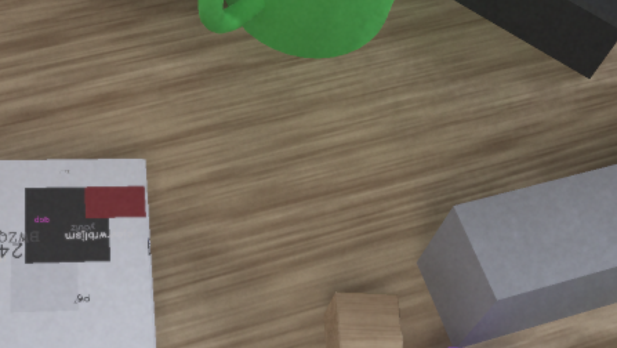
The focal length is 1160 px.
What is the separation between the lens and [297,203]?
1.554 ft

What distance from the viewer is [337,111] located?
49.9 cm

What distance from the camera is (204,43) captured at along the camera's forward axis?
0.503 m

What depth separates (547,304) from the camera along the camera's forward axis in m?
0.443

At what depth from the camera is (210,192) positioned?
46.9cm
